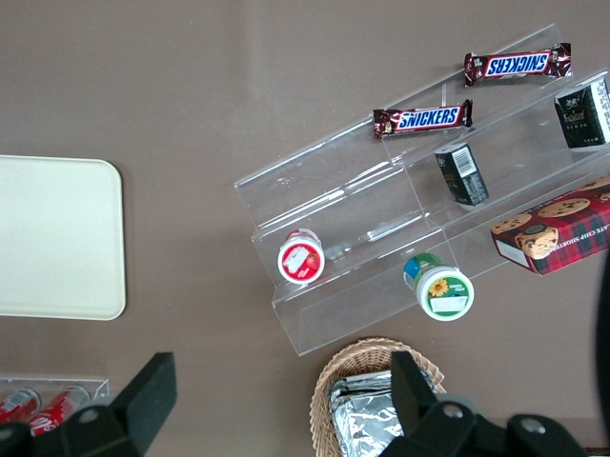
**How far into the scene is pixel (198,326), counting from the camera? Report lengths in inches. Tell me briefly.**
24.2 in or so.

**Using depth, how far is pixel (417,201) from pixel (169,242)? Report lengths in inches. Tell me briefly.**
Approximately 15.3 in.

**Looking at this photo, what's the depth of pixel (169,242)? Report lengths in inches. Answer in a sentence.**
It's about 23.2 in away.

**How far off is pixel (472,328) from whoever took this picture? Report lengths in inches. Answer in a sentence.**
Pixel (472,328) sits about 23.9 in away.

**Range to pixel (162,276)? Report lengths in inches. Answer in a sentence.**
It's roughly 23.7 in from the lens.

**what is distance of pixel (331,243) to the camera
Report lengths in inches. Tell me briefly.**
Close to 22.9 in.

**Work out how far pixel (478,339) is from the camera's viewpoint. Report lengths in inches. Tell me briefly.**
Around 24.0 in.

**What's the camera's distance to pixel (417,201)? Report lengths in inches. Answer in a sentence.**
I'd say 22.6 in.

